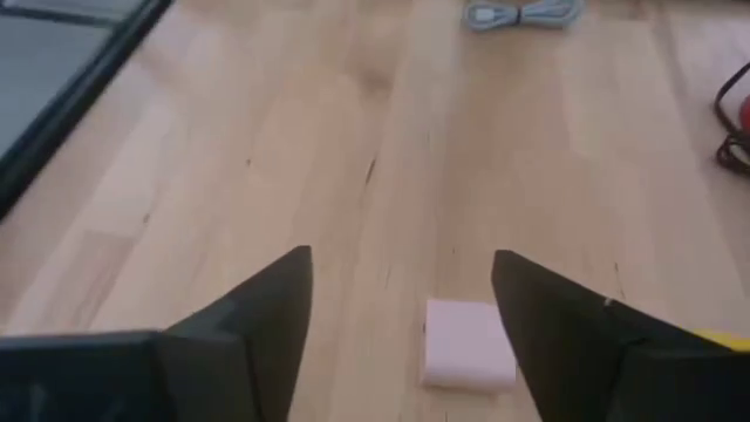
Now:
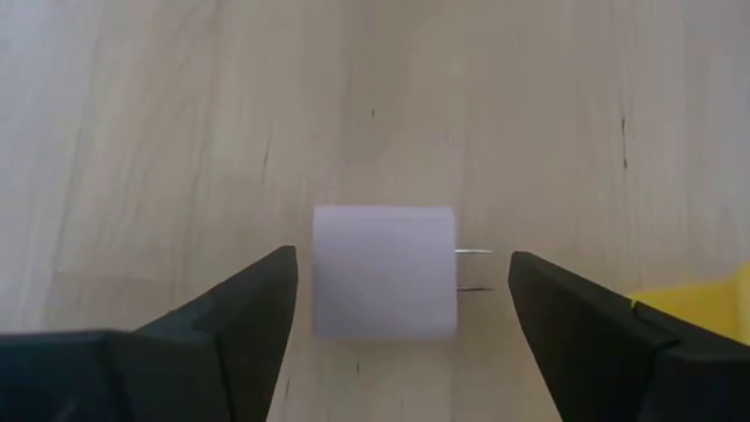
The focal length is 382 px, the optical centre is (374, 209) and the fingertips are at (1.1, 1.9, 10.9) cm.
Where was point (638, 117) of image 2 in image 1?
[625, 265]
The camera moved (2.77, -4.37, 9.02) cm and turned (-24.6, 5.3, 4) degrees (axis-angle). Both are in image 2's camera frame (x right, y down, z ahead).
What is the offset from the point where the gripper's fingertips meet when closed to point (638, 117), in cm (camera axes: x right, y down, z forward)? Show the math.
Match in image 1: (625, 265)
Lens distortion: small
Without the rotation = (625, 265) rotated by (24.6, -5.3, -4) degrees = (583, 82)
Parallax in x = 583 - 638 = -55 px
Pixels from centre = 583 - 374 = 209 px
Depth = (focal length · move right - pixels from centre · move ahead) / parallax = (382 · 2.77 - 209 · 9.02) / (-55) = (1058.14 - 1885.18) / (-55) = -827.04 / (-55) = 15.0 cm
Right of the camera ≈ 10.5 cm
Down from the camera ≈ -3.7 cm
Offset = (right, down, depth) - fingertips = (10.5, -3.7, 15.0) - (1.1, 1.9, 10.9) = (9.4, -5.6, 4.1) cm
Between the fingers? no
